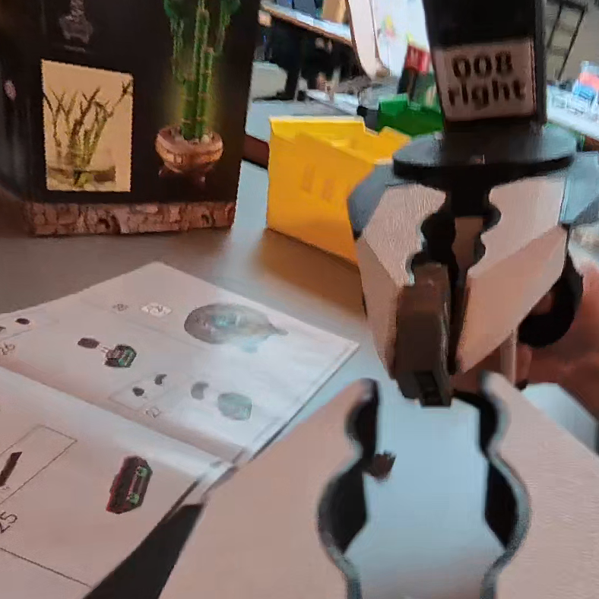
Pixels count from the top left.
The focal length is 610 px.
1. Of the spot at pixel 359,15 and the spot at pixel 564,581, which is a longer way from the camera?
The spot at pixel 359,15
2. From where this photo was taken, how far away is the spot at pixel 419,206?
8.6 inches
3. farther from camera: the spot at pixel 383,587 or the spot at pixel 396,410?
The spot at pixel 396,410
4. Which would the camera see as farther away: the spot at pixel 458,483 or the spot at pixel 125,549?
The spot at pixel 458,483
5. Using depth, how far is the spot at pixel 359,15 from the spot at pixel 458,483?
49.3 inches
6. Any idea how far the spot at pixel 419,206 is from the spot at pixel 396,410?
8.5 inches
